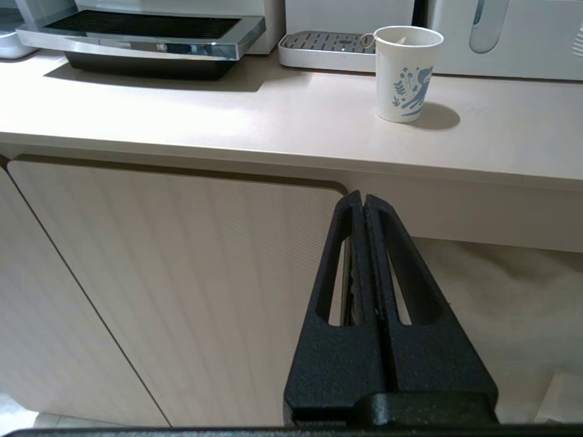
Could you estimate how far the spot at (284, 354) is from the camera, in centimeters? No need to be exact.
66cm
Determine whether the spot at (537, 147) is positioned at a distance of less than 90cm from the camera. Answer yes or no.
yes
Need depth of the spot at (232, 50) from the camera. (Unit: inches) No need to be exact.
19in
